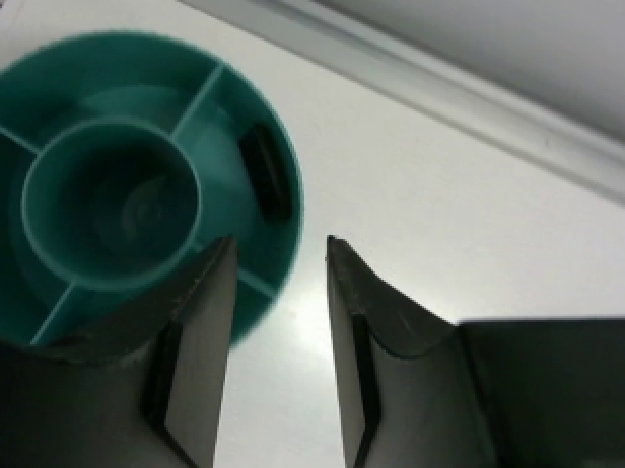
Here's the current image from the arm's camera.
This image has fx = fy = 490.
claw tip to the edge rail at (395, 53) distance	236 mm
